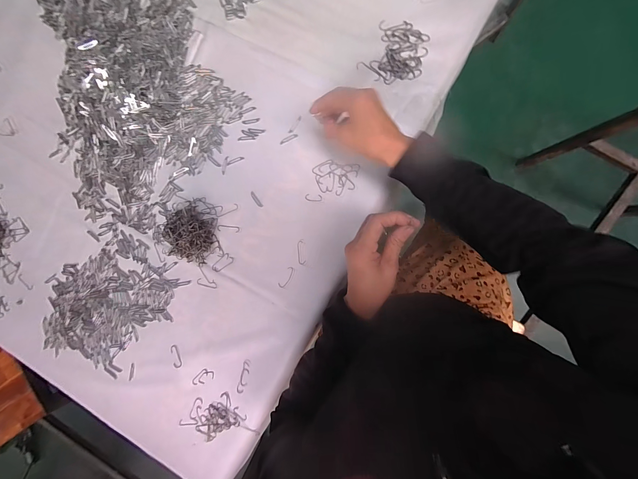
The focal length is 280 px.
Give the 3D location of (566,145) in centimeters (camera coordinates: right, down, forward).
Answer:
(77.8, -29.6, 86.4)

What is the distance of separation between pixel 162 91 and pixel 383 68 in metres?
0.392

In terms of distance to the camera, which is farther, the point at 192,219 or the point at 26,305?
the point at 26,305

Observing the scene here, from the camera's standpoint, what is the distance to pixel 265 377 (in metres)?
0.492

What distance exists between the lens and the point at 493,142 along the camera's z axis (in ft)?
3.875

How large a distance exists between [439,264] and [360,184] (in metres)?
0.204

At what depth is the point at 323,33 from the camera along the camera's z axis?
467 millimetres

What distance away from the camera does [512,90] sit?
44.43 inches

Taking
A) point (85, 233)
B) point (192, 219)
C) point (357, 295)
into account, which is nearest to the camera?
point (357, 295)

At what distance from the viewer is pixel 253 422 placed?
0.494 m

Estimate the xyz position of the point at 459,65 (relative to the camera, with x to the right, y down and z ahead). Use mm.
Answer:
(224, -276, 438)

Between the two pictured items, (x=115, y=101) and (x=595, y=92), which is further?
(x=595, y=92)

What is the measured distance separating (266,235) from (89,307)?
15.23 inches

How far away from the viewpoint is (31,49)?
1.776 feet

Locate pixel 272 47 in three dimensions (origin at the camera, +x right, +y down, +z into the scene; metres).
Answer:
(-0.080, -0.332, 0.478)

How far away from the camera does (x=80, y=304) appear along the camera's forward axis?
0.542 m

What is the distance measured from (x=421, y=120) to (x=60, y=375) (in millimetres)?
840

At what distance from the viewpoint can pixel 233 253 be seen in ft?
1.635

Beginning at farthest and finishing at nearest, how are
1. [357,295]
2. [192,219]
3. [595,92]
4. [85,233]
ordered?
[595,92], [85,233], [192,219], [357,295]

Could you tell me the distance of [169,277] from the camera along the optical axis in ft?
1.710

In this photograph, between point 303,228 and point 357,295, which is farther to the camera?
point 303,228

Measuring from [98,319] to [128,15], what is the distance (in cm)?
57.9

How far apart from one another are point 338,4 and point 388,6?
8.2cm
